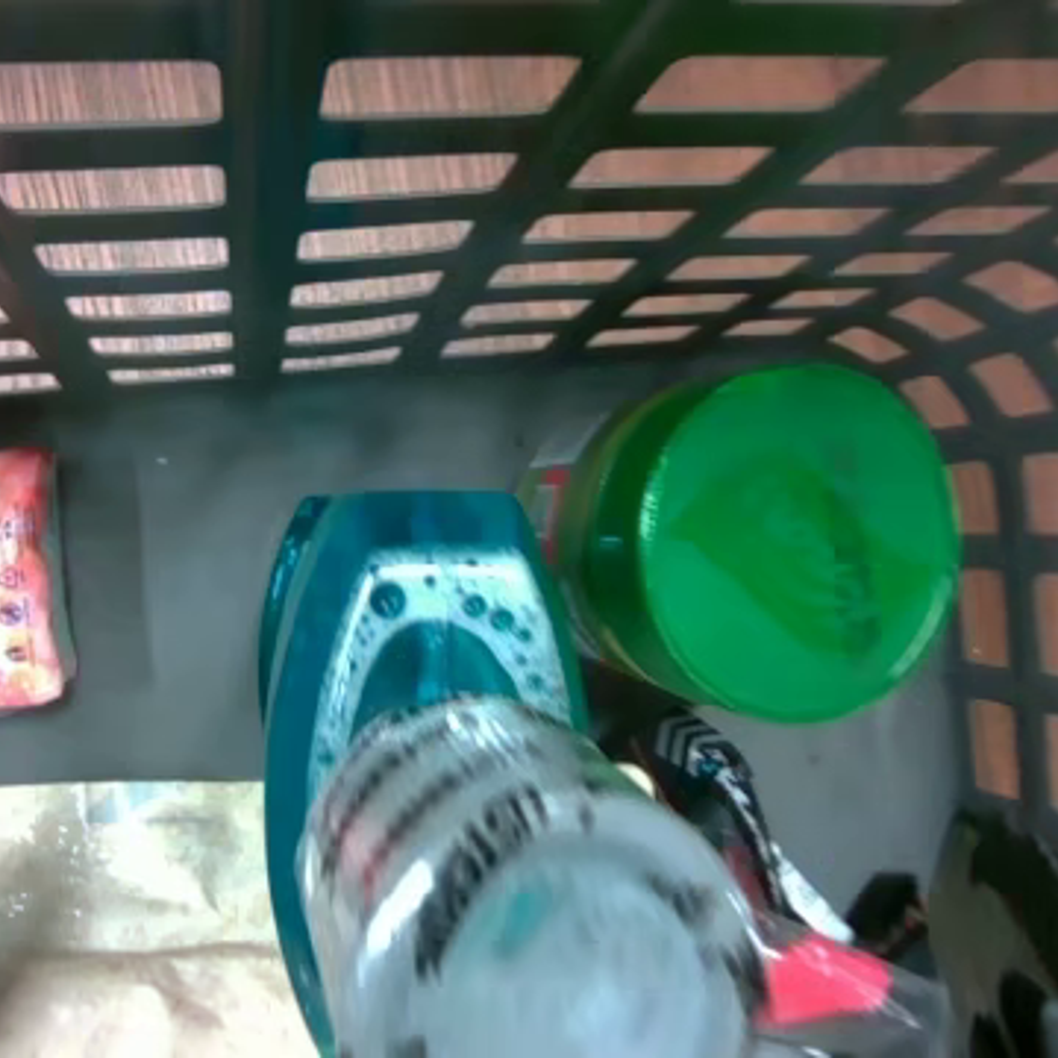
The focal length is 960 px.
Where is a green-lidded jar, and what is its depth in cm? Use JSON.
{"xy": [742, 512], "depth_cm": 17.0}
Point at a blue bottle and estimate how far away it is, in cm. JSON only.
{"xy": [415, 618], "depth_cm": 10.3}
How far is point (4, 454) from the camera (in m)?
0.194
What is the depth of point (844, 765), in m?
0.269
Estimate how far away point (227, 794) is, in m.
0.226
